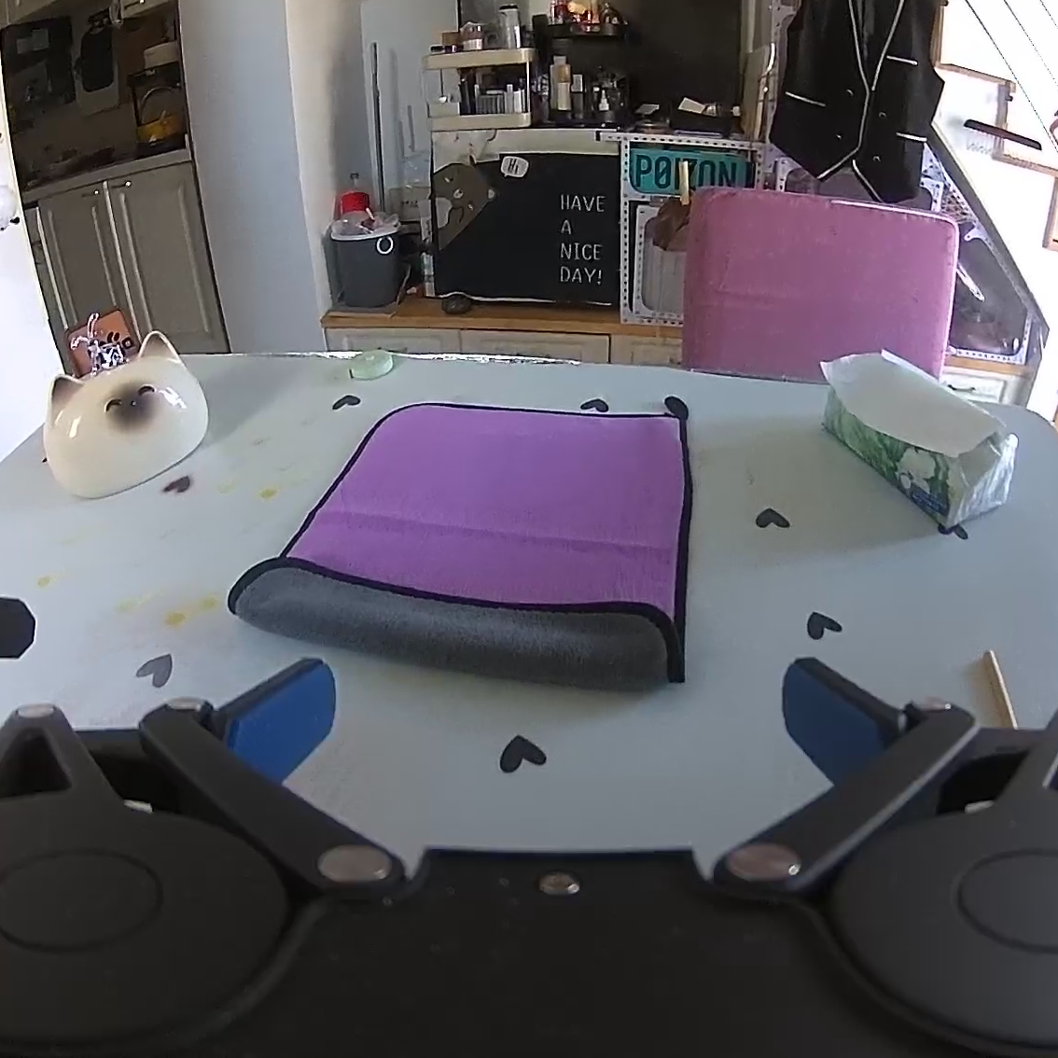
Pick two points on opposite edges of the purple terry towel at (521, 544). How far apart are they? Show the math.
Physical size: about 29.2 cm
Edge pixels: (297, 534), (685, 552)
Size in the image = sqrt((685 - 297)^2 + (552 - 534)^2) = 388 px
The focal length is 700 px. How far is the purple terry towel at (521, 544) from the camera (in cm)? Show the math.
Distance from the camera = focal length * physical size / size in the image = 700 * 29.2 / 388 = 52.7 cm
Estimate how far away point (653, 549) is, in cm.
49.2
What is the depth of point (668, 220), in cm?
187.6
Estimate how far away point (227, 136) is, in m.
1.869
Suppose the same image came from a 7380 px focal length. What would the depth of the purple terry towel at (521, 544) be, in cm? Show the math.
Distance from the camera = focal length * physical size / size in the image = 7380 * 29.2 / 388 = 555.4 cm
